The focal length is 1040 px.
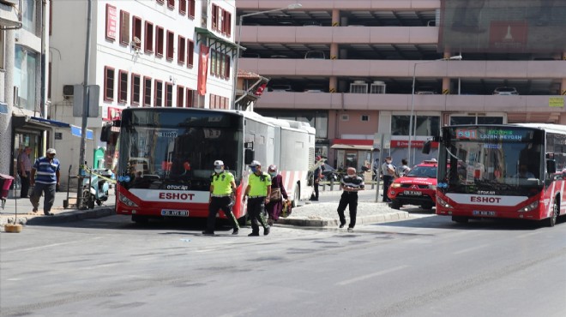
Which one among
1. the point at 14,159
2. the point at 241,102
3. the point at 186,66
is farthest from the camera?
the point at 241,102

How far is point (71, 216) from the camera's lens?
25.9 m

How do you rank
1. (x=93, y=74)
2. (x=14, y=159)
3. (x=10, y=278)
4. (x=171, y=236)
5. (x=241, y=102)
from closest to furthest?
(x=10, y=278)
(x=171, y=236)
(x=14, y=159)
(x=93, y=74)
(x=241, y=102)

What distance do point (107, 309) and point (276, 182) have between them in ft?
47.9

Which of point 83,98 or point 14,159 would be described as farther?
point 14,159

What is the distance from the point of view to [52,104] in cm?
4778

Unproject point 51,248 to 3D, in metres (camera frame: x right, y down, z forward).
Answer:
(-3.99, 1.54, 17.91)

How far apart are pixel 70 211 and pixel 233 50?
1847 inches

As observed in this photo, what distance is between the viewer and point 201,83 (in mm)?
64938

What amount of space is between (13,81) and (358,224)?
13752 millimetres

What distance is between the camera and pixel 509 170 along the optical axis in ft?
89.8

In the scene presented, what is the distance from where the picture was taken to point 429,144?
1105 inches

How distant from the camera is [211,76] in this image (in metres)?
68.1

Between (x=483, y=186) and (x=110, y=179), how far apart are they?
10.7 metres

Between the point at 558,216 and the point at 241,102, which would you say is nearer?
the point at 558,216

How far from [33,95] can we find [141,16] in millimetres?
16883

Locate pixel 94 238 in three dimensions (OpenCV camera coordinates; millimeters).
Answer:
(-3703, 1577, 20500)

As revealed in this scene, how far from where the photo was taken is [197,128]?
79.0 ft

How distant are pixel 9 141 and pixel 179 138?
521 inches

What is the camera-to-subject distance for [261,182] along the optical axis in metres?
23.2

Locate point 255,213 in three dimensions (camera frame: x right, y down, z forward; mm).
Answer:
(-617, 1225, 23078)

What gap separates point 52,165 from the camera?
25719mm
